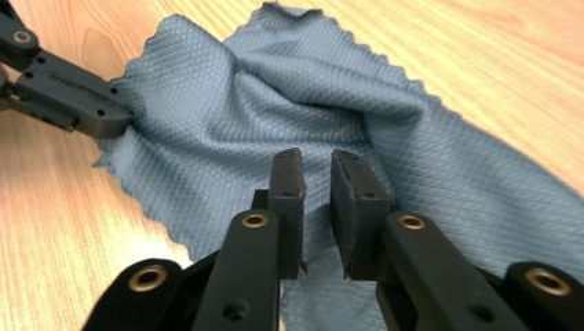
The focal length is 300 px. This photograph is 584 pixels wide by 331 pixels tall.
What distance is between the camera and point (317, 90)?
0.131 meters

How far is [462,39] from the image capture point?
0.177m

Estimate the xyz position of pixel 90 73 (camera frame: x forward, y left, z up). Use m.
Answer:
(0.134, 0.091, 0.042)

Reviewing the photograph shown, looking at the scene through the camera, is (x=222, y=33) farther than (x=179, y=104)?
Yes

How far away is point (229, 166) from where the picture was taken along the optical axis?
0.134 m

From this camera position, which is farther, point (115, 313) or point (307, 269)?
point (307, 269)

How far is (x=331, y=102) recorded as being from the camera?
0.129 metres

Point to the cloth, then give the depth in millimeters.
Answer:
(276, 88), 141 millimeters

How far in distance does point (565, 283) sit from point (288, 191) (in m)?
0.060

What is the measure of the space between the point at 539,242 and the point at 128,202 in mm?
169

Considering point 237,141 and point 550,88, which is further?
point 550,88

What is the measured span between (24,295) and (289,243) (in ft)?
0.441

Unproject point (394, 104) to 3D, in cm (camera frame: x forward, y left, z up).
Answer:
(12.0, -4.2, 2.5)

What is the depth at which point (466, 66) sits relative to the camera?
0.167 meters

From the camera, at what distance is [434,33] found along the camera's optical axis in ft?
0.597

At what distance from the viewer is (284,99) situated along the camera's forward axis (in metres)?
0.137

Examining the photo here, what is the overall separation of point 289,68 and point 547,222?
11.4 cm

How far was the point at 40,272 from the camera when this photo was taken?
136 mm
